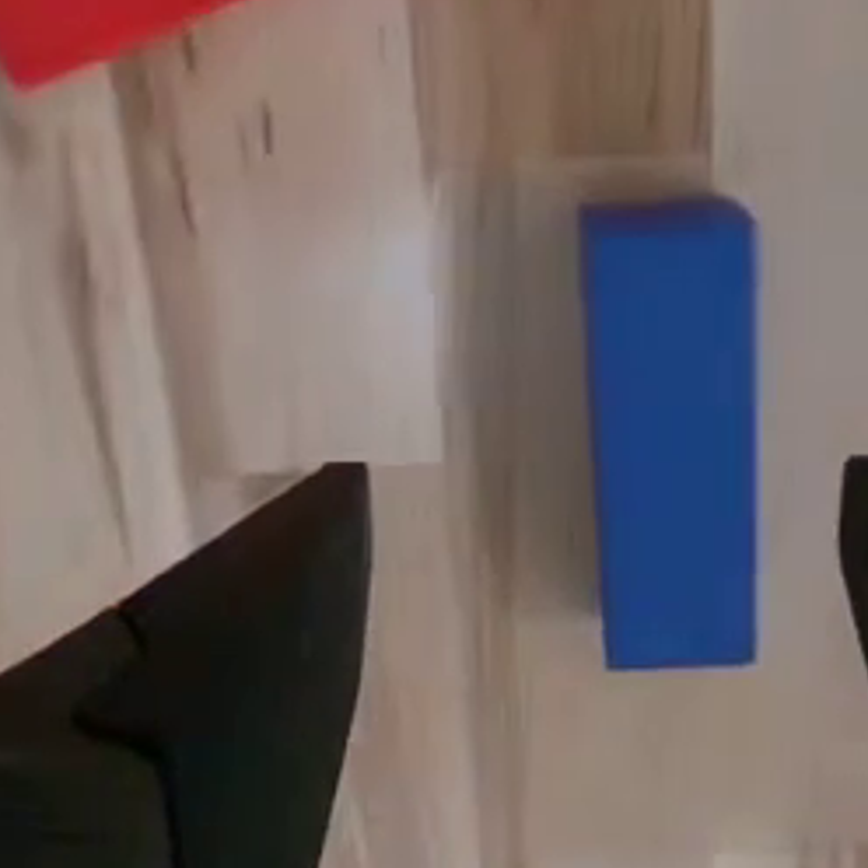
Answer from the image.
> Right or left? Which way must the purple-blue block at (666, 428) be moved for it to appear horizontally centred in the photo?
Left.
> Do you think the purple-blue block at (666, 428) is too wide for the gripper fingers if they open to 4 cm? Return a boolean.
False
